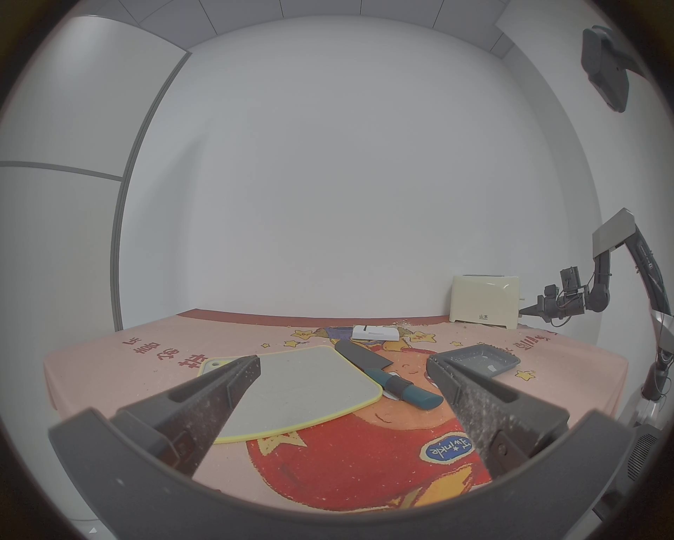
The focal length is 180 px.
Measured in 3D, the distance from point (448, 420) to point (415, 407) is 4.4cm.
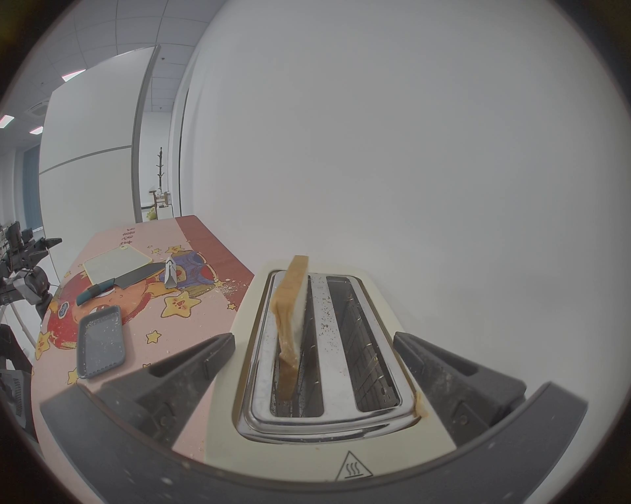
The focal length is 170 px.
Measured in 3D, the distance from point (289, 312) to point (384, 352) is 6.9cm.
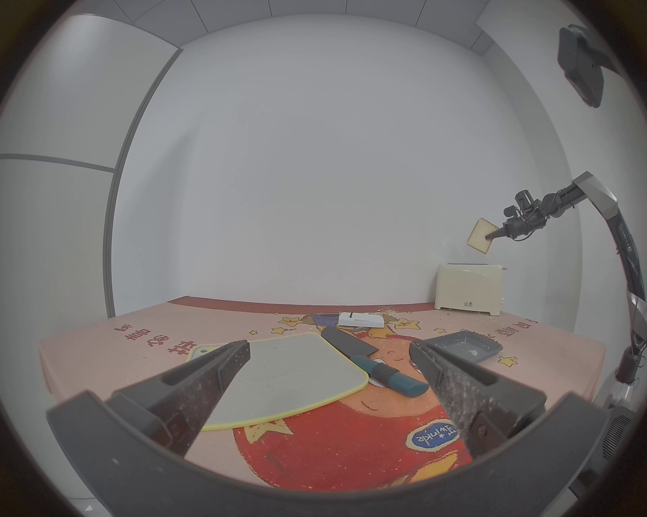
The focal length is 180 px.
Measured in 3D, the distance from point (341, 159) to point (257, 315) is 63.1cm.
